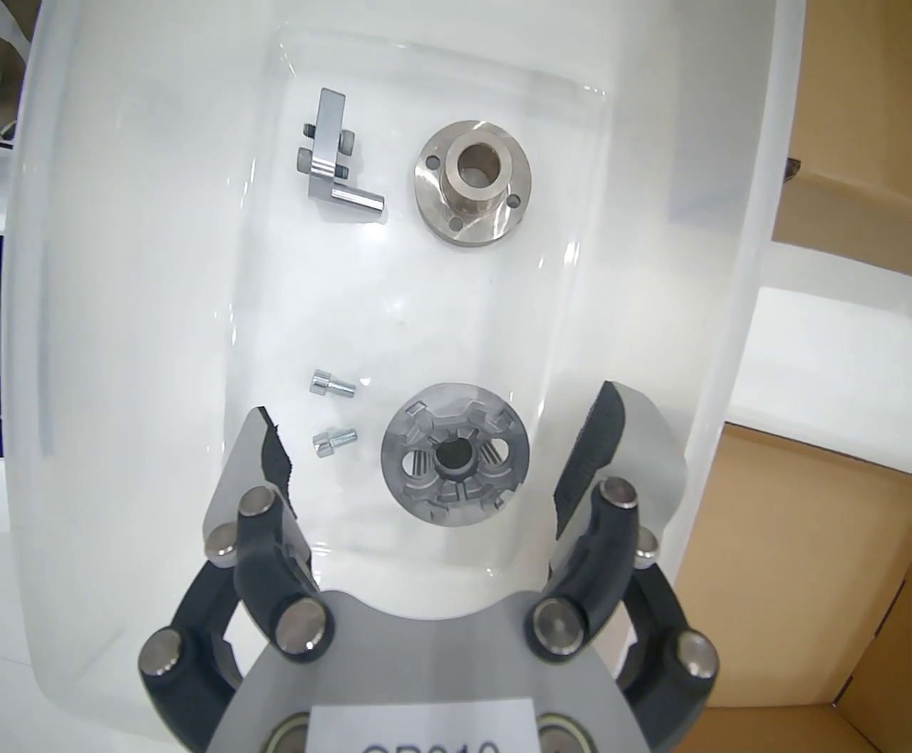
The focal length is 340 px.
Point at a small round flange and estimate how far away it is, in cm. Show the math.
Position in the image: (473, 176)
Edges: (473, 120), (473, 245)
Span in pixels = 245 - 120 = 125 px
Real span: about 5.9 cm
Distance = focal length * real span / span in pixels = 340 * 5.9 / 125 = 16.0 cm
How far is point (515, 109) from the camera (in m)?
0.17
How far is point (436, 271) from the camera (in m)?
0.18
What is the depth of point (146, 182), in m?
0.16
